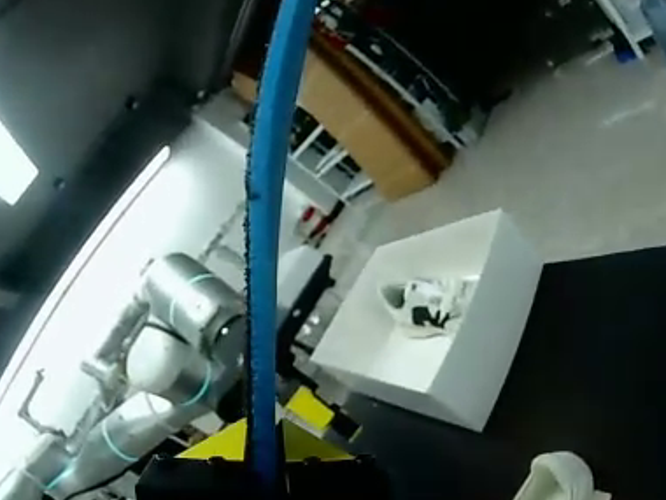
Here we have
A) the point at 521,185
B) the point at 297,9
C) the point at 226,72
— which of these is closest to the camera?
the point at 297,9

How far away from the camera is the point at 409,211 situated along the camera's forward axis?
3.414 meters

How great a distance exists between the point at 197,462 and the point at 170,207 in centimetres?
486.5

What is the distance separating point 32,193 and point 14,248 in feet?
2.503

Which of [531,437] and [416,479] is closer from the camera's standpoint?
[531,437]

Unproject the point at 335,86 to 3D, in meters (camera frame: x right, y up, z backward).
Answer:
(0.070, 1.490, -3.180)

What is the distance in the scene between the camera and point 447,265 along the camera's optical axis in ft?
2.220

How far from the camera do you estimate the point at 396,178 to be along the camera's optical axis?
11.733ft

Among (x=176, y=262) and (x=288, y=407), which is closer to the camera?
(x=288, y=407)

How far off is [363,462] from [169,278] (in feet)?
1.561

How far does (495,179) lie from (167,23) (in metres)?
3.784

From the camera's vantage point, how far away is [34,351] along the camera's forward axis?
3.390 meters

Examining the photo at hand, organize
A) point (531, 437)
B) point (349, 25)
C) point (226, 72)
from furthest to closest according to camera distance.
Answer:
point (226, 72)
point (349, 25)
point (531, 437)

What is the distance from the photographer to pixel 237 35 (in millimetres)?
3825

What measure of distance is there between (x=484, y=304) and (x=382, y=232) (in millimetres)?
3162

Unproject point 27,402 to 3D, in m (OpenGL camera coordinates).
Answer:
(-1.621, -0.799, -1.366)

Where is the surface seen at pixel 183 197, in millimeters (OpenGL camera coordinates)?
(-1921, 718, -4529)

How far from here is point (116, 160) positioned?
165.18 inches

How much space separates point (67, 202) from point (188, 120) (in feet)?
6.555

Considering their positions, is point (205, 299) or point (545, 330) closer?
point (205, 299)

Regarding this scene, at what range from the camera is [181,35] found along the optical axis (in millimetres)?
3712

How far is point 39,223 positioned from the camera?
11.842 feet

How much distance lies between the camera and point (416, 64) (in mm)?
3098
